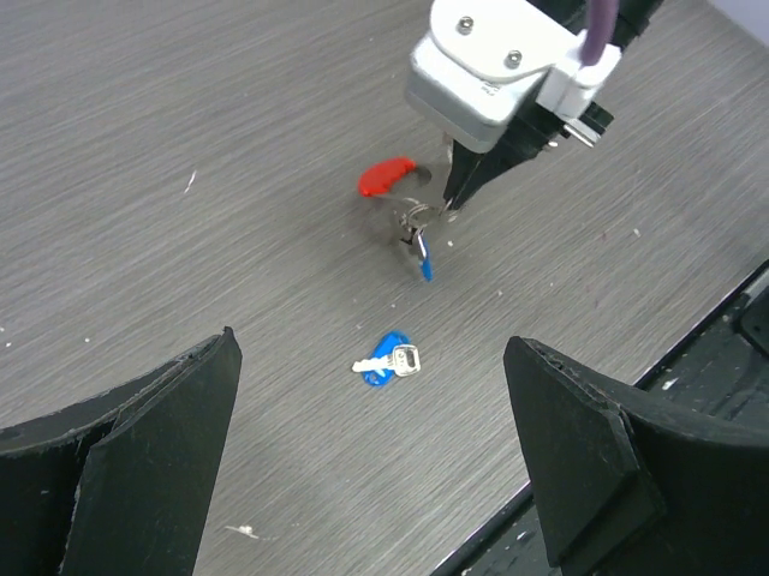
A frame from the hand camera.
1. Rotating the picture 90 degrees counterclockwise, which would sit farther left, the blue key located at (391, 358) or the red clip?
the red clip
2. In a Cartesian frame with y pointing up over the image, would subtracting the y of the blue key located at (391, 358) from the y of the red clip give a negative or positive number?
positive
